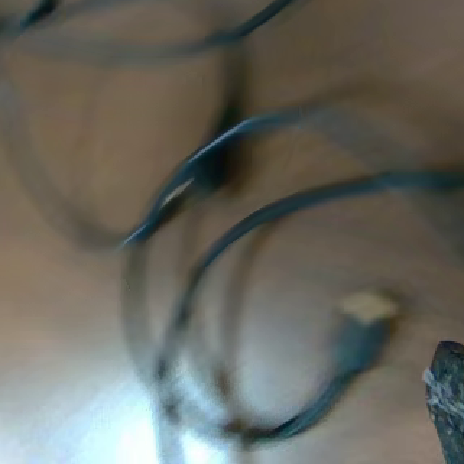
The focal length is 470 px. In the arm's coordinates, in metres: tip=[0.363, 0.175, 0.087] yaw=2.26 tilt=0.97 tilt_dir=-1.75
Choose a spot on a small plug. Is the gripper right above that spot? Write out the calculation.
Small plug: pixel (370, 310)
Where the gripper would land: (397, 354)
Offset right in the image ≈ -0.008 m
Offset up in the image ≈ 0.016 m
Image right, in the arm's axes = (cos(yaw), sin(yaw)) = (cos(2.26), sin(2.26)) = (-0.636, 0.772)
Image up, in the arm's axes = (-sin(yaw), cos(yaw)) = (-0.772, -0.636)
Move = offset right × image right + offset up × image up = -0.008 × (-0.636, 0.772) + 0.016 × (-0.772, -0.636) = (-0.007, -0.016) m
Target = tip + move = (0.363, 0.175) + (-0.007, -0.016) = (0.356, 0.159) m
Distance to move = √((-0.007)² + (-0.016)²) = 0.017 m
Lined up (within 0.02 m)? 0.017 < 0.02, so yes
